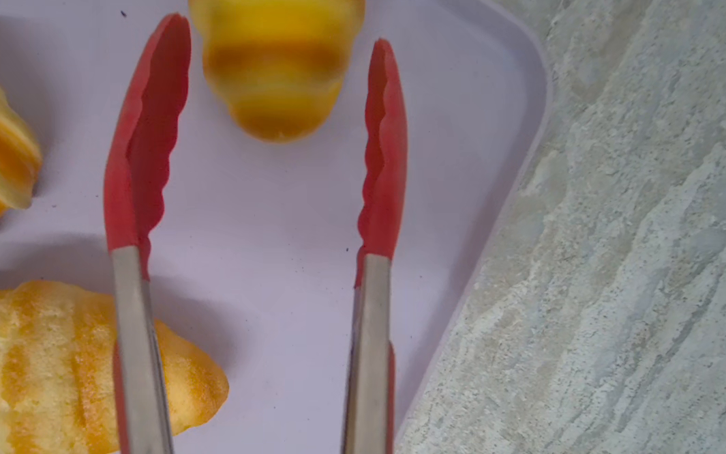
distance between the lilac tray at (268, 300) and the small roll at (279, 10) ... 4.2 inches
depth offset pixel (654, 229) relative to the small roll at (279, 10) ... 4.0 inches
measured depth of the lilac tray at (268, 300) ... 8.1 inches
